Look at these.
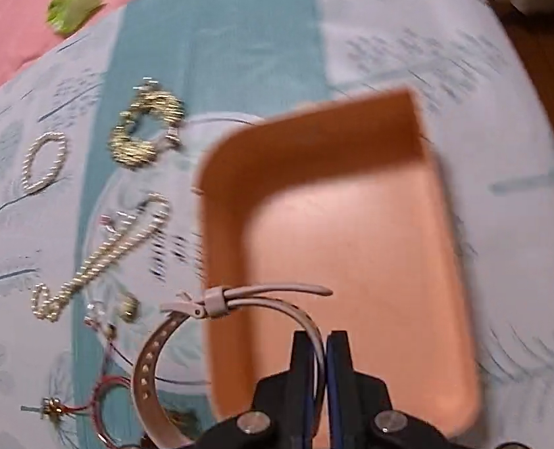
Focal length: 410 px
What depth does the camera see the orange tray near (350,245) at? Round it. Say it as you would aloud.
nine inches
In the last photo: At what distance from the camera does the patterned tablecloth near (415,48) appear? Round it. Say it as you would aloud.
ten inches
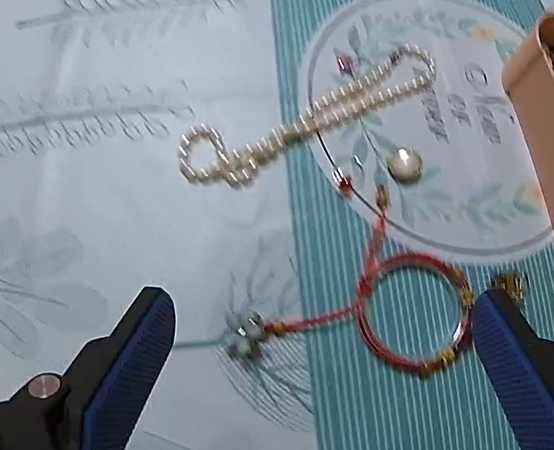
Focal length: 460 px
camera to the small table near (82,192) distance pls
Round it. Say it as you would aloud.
nine inches
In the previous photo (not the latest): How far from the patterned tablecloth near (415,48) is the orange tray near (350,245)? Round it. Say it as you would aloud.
six inches
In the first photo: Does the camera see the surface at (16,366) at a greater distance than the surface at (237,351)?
yes
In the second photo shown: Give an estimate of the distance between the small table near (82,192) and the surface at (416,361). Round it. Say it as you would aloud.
eight inches
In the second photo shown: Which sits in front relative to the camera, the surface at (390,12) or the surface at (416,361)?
the surface at (416,361)
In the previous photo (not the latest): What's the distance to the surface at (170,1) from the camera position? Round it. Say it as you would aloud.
fifteen inches
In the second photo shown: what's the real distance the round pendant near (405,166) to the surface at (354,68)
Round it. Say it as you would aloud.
three inches
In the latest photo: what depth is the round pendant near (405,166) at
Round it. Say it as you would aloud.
ten inches
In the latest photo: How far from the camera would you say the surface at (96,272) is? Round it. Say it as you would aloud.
nine inches
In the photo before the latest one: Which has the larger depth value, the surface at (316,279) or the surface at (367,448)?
the surface at (316,279)
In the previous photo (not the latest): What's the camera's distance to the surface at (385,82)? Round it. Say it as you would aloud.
ten inches
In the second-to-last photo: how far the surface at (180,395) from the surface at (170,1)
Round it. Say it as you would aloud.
fifteen inches
